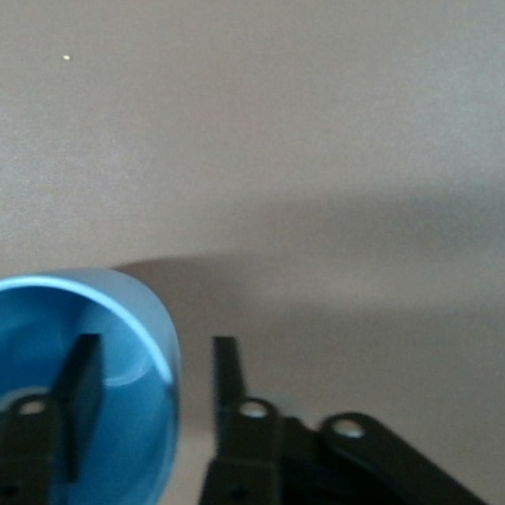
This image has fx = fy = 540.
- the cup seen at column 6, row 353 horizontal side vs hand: left
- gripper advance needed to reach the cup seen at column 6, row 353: 2.7 centimeters
